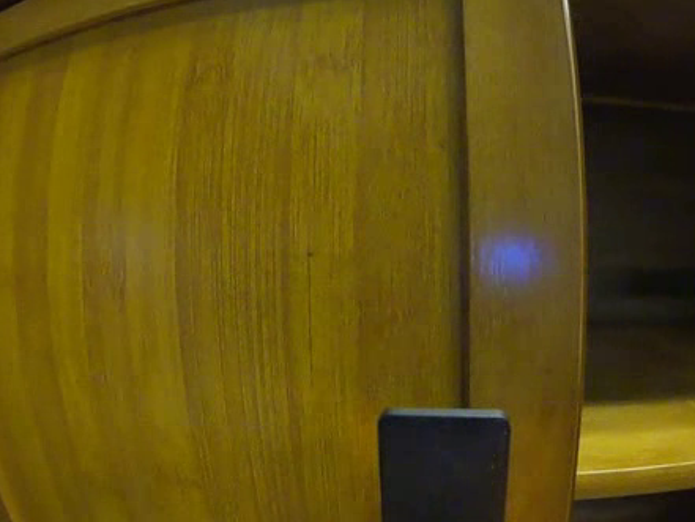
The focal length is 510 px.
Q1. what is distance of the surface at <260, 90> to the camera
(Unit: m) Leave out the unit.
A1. 0.152

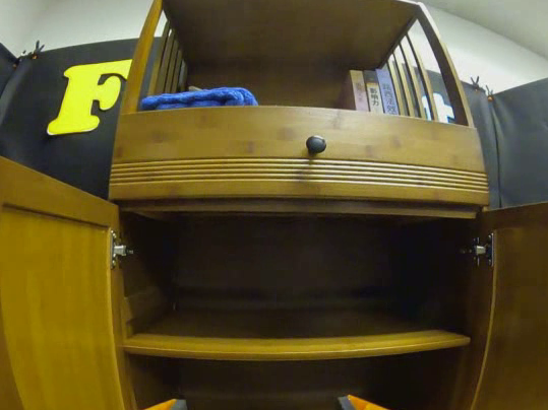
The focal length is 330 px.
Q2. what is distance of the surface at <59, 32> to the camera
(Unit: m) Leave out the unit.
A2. 0.996

